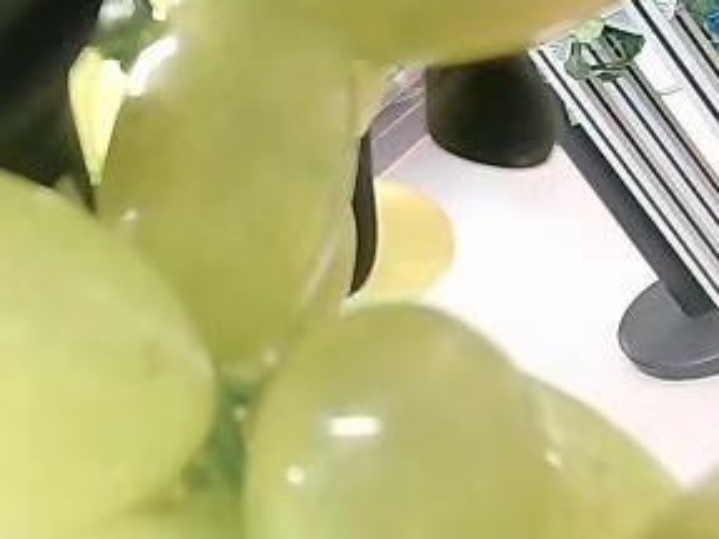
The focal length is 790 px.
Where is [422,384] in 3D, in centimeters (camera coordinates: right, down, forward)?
(0.5, 0.9, 6.4)

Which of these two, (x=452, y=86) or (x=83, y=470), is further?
(x=452, y=86)

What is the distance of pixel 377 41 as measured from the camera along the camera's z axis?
0.224 feet

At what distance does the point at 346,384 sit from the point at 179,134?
0.026 metres

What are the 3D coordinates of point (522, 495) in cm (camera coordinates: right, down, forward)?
(1.2, 1.7, 6.4)

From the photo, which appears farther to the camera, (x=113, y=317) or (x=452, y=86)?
(x=452, y=86)

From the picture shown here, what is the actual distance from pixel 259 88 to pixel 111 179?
0.016 metres

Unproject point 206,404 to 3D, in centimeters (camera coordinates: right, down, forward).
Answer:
(-1.2, 1.1, 6.3)

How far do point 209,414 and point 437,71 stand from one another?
0.204ft

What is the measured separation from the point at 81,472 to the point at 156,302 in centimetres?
1.4

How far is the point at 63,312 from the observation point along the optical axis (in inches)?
2.24

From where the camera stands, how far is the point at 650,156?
4.088ft

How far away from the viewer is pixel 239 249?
68 millimetres

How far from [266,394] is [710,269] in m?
1.388

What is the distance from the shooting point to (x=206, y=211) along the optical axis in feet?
0.221

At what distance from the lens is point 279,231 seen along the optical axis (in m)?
0.069

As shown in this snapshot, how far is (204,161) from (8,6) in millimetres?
21

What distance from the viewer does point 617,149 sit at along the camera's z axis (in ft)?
4.086

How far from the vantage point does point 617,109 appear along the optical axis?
1.212 m

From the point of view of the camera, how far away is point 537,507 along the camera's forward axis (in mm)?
65

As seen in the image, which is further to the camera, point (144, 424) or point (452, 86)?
point (452, 86)
